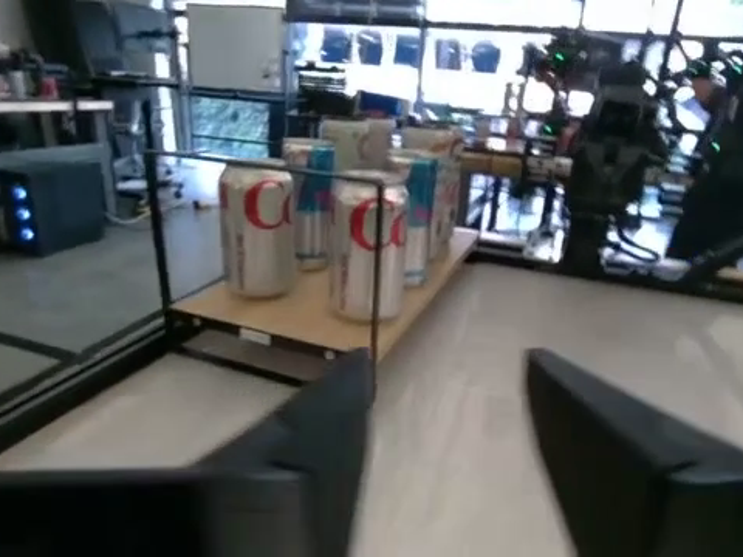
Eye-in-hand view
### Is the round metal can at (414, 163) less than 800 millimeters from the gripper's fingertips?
yes

